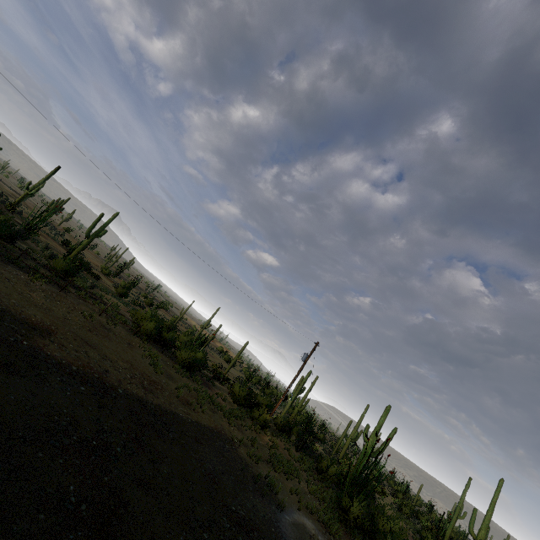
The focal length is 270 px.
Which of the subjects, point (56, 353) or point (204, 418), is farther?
point (204, 418)

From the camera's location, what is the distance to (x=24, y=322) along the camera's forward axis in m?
8.83

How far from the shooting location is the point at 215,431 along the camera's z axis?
13.4 metres

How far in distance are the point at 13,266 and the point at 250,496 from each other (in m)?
15.6

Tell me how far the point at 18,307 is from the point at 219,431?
407 inches

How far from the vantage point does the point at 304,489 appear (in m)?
15.4

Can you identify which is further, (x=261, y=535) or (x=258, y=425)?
(x=258, y=425)

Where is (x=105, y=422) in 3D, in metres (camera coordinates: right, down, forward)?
(-4.43, 4.11, 7.29)

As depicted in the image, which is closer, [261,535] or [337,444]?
[261,535]

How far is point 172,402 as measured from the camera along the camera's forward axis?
1279 centimetres

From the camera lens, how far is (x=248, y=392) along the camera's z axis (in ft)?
71.2

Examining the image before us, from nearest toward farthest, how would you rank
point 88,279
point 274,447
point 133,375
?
point 133,375, point 274,447, point 88,279

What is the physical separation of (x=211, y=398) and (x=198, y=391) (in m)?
1.11

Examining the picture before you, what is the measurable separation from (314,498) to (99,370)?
13905 mm

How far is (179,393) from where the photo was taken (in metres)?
13.8

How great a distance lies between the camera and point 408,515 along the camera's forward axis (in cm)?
3531

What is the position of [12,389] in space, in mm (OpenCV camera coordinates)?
(-5538, 2565, 5801)

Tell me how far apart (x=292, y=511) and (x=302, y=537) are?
1510 millimetres

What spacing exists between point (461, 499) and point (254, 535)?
190ft

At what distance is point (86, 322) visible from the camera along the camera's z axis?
13789 millimetres

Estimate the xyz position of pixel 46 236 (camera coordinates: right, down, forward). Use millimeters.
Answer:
(-37350, -5578, 45188)

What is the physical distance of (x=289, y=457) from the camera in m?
19.6

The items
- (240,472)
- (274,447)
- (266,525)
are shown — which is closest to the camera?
(266,525)
